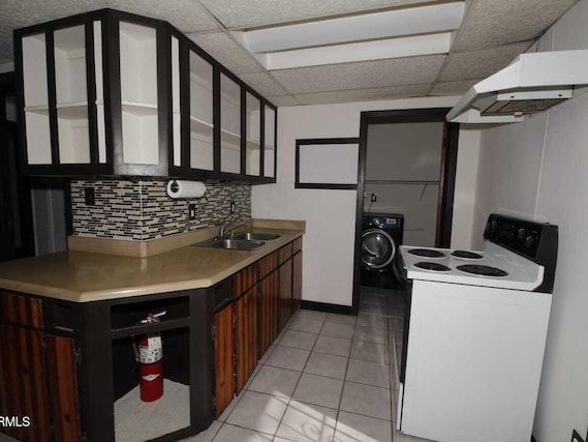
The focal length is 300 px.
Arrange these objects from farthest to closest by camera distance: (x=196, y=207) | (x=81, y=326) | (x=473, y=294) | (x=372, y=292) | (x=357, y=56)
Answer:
(x=372, y=292)
(x=196, y=207)
(x=357, y=56)
(x=473, y=294)
(x=81, y=326)

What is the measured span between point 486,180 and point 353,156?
1.16 metres

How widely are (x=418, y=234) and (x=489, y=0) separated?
337 cm

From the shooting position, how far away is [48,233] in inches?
113

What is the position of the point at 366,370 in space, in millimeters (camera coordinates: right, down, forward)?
(542, 1120, 2241)

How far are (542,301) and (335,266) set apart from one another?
1.90 m

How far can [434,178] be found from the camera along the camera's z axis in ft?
13.9

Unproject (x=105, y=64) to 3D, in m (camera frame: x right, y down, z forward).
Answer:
(-0.93, -0.77, 1.43)

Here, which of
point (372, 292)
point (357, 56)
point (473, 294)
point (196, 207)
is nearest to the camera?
point (473, 294)

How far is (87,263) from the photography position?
167 centimetres

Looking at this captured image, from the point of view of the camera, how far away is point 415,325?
157 centimetres

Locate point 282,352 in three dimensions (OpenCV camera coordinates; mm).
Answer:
(-96, 1080, 2428)

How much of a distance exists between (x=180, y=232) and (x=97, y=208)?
1.82 ft

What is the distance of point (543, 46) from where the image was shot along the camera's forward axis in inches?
64.8

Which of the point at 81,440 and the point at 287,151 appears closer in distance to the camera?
the point at 81,440

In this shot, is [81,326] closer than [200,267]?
Yes

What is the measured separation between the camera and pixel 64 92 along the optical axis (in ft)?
5.21

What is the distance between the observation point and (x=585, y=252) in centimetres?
126

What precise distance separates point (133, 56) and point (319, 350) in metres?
2.42

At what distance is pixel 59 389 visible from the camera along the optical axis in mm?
1312

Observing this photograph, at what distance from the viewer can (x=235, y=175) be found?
231 centimetres

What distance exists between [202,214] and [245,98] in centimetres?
102

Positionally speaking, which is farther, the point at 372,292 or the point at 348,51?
the point at 372,292
